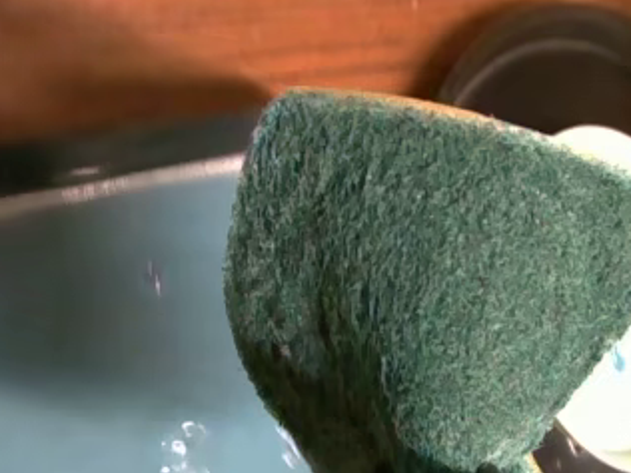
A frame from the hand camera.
Which is the more faraway one, pixel (x=618, y=466) or pixel (x=472, y=314)?
=> Pixel (x=618, y=466).
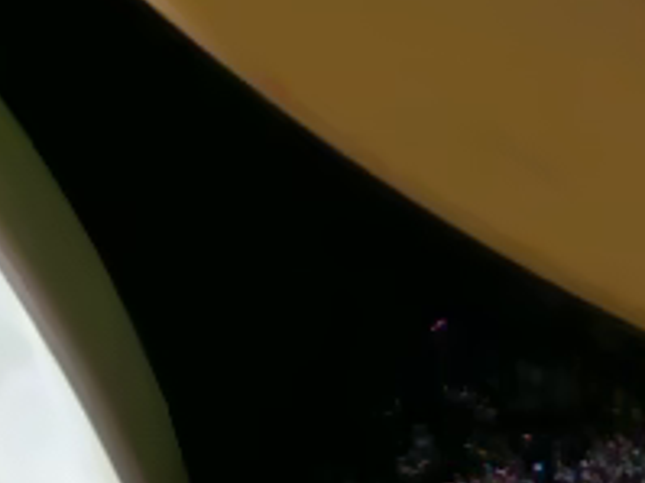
Which is the more faraway one, pixel (x=555, y=478) or pixel (x=338, y=115)?
=> Pixel (x=555, y=478).
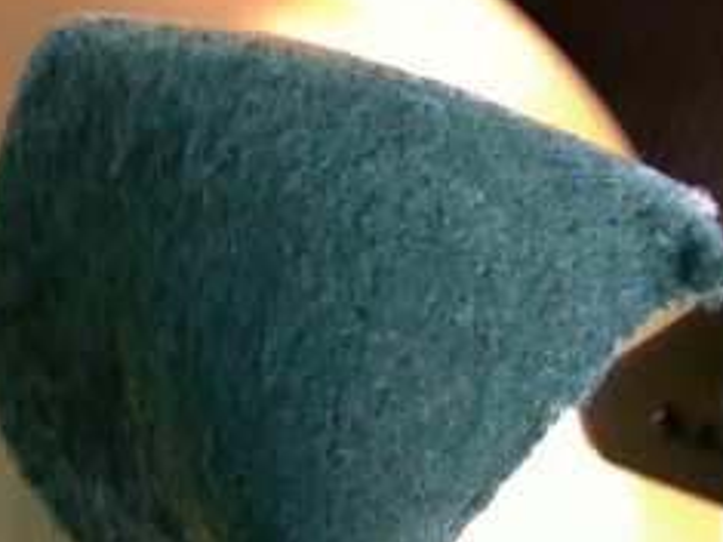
Which is the more faraway one, pixel (x=656, y=488) or pixel (x=496, y=161)?
=> Pixel (x=656, y=488).
